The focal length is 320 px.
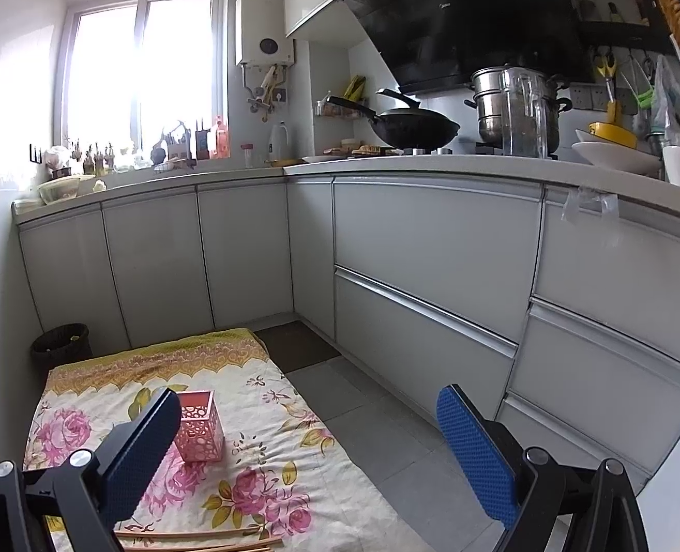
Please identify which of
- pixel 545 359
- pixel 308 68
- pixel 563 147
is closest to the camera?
pixel 545 359

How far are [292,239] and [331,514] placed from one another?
1.209 m

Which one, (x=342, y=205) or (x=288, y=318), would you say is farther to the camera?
(x=288, y=318)

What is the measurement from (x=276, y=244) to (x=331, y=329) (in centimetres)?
46.5

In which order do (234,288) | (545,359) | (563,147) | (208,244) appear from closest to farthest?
1. (545,359)
2. (563,147)
3. (208,244)
4. (234,288)

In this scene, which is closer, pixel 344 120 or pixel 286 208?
pixel 286 208

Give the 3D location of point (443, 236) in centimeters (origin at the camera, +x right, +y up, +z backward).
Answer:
(24.4, 9.5, -72.3)

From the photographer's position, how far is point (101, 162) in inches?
52.23

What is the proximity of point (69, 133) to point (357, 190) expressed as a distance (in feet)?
5.676

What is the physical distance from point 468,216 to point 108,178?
5.691ft

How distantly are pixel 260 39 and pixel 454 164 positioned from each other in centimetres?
156.3

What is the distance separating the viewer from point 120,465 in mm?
58

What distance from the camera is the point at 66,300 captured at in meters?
0.937

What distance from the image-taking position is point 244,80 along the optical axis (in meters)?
1.581

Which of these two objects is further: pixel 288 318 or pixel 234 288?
pixel 288 318

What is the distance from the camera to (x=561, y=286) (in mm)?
487

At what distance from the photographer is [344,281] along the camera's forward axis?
1.131 metres

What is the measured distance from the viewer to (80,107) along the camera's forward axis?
3.980 ft

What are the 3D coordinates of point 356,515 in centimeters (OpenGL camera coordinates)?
(3.0, -31.7, -33.8)

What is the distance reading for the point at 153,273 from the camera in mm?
1145

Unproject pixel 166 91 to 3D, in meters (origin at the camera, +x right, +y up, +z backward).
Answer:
(-1.005, 1.154, -1.485)

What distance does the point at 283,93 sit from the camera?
5.680ft

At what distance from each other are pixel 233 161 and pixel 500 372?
1702 mm
